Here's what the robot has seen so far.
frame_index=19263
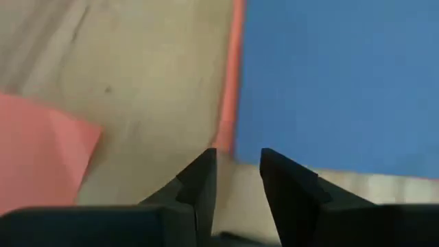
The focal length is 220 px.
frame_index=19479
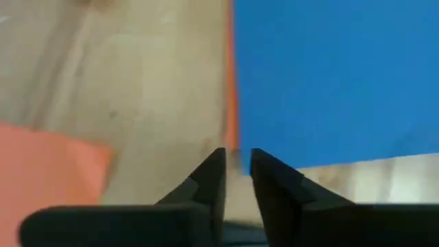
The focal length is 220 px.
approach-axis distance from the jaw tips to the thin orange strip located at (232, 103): 55mm
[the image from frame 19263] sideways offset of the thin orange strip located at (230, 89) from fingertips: left: 4mm
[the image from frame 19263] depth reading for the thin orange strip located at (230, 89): 132mm
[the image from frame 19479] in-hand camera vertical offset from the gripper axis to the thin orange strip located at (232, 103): up: 15mm
